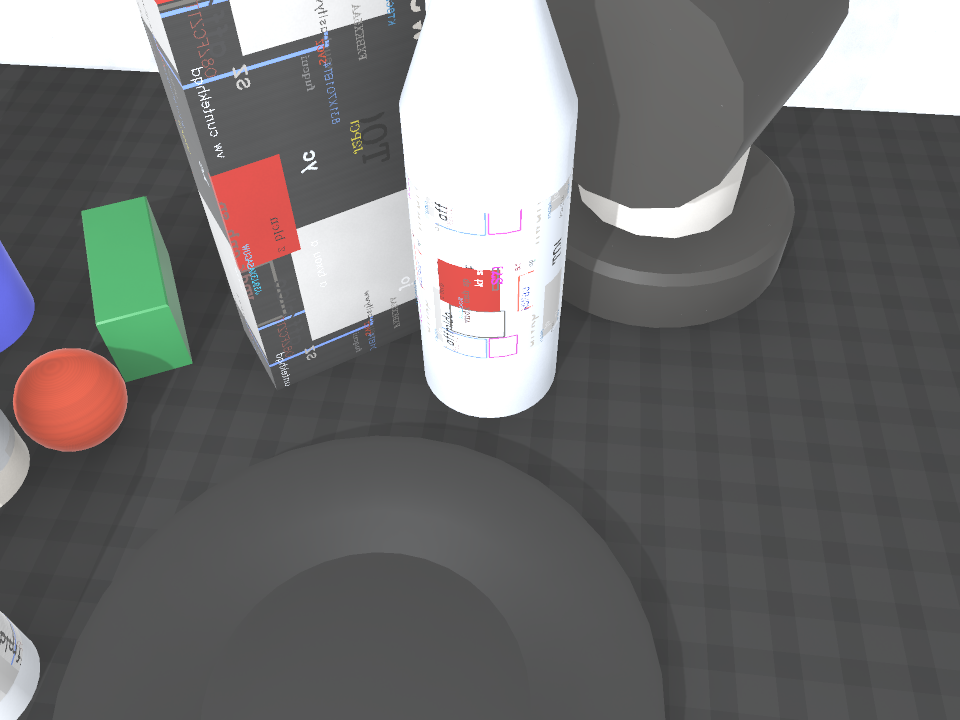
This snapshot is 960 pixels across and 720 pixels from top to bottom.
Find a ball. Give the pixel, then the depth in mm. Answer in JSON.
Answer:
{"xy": [70, 399], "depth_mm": 338}

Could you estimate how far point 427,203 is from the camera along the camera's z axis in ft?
0.968

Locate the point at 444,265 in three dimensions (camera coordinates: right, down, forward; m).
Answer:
(-0.013, -0.034, 0.312)

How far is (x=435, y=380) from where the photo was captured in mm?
374

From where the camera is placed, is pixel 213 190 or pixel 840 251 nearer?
pixel 213 190

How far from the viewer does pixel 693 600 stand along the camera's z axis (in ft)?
1.050

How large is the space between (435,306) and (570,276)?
9.1cm

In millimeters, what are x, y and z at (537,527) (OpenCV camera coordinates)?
(21, 63, 322)

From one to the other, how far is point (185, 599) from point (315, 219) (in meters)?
0.148

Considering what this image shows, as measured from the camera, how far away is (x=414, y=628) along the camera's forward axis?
1.017 feet

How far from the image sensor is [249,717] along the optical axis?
29.1cm

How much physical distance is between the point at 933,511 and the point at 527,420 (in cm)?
16.6

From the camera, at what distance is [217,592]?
31.4 cm

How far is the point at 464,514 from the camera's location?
0.331 metres

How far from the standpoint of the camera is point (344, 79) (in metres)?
0.296

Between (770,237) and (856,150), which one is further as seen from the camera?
(856,150)

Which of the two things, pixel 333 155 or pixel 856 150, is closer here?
pixel 333 155

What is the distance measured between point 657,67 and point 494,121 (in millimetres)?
86
